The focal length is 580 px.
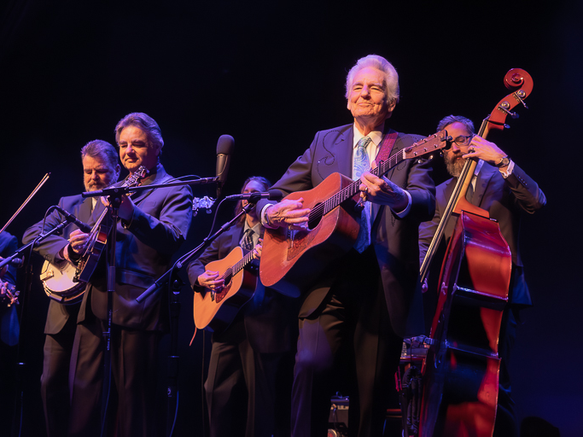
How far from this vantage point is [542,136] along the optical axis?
4885 millimetres

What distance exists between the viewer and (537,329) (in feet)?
15.6

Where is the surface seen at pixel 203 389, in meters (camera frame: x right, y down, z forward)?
(-0.64, 1.23, 4.11)

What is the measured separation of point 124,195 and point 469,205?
1897 millimetres

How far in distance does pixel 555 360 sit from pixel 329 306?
3.12m

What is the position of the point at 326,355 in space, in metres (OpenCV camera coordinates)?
(0.13, 0.53, 2.26)

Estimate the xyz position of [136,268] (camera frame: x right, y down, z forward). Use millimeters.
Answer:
(-939, 301, 3417)

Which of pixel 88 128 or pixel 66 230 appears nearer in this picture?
pixel 66 230

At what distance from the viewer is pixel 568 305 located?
4726mm

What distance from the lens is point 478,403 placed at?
2666mm

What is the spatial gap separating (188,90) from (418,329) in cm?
425

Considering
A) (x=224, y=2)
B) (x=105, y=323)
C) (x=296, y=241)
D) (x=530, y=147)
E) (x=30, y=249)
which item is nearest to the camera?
(x=296, y=241)

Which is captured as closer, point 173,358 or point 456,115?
point 173,358

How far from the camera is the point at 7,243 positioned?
504cm

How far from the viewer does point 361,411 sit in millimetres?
2259

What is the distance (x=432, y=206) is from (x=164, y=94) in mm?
4174

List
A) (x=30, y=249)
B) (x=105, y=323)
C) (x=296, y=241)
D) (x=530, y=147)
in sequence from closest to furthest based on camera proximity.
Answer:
(x=296, y=241)
(x=105, y=323)
(x=30, y=249)
(x=530, y=147)

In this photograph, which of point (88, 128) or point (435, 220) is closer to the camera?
point (435, 220)

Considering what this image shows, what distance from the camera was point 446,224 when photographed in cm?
346

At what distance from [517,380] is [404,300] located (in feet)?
9.81

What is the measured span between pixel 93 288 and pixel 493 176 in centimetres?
257

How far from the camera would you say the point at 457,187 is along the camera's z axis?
3416 mm

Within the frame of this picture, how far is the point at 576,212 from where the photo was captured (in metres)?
4.78
